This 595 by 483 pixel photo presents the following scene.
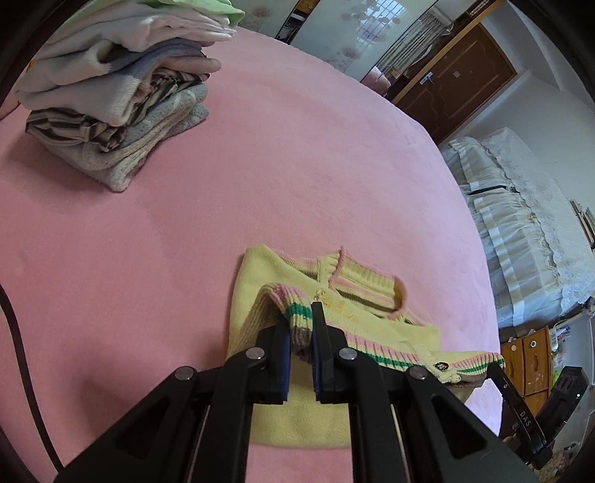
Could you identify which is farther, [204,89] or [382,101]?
[382,101]

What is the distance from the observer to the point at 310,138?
0.40 meters

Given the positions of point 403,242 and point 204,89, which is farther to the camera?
point 403,242

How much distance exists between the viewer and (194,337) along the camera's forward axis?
0.18m

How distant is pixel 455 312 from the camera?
0.38 meters

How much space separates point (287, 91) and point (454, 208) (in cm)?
65.4

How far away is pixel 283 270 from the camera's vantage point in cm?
22.2

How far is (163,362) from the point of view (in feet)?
0.49

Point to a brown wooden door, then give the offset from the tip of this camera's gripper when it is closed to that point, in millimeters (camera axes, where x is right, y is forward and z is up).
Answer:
[457, 88], offset (1878, 1494, 1936)

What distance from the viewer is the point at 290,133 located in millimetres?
381

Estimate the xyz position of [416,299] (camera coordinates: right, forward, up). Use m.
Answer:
(0.199, 0.335, -0.078)

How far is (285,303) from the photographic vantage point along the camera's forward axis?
0.11 meters

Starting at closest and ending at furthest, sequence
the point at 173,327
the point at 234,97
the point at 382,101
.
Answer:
the point at 173,327, the point at 234,97, the point at 382,101

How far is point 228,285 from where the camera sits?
213 millimetres

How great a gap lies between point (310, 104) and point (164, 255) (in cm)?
50.8

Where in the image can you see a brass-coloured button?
(441, 365)

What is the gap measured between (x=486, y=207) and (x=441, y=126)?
1799 mm

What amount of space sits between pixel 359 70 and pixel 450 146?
3.247 feet

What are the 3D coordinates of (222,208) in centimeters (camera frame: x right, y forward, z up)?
(-8.5, 25.1, 5.0)

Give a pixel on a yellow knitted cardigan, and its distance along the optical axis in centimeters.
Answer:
[297,420], 17.4 centimeters
